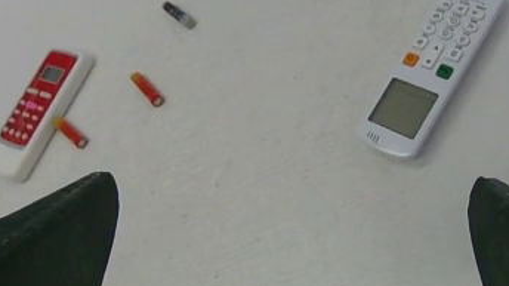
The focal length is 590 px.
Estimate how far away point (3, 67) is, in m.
0.600
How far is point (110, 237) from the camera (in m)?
0.146
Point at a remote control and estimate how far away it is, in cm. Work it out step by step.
Location: (420, 83)
Edges: (405, 50), (459, 82)
Span in pixels = √((459 − 405)² + (82 − 50)²) = 63 px
Actual span ≈ 4.4 cm
Depth = focal length × actual span / span in pixels = 590 × 4.4 / 63 = 41.2 cm
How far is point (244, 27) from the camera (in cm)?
50.4
